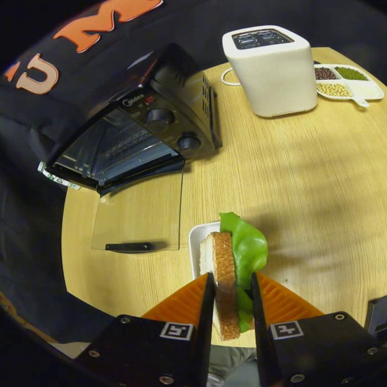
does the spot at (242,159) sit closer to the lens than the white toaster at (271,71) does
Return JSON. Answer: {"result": false}
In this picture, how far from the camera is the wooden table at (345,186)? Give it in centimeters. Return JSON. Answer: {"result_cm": 20.3}
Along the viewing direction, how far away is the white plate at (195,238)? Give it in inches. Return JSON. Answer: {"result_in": 10.4}
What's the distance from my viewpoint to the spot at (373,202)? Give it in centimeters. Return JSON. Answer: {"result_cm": 17.3}
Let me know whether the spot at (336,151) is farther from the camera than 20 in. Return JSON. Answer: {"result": false}
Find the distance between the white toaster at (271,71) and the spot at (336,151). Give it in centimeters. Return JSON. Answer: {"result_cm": 17.2}
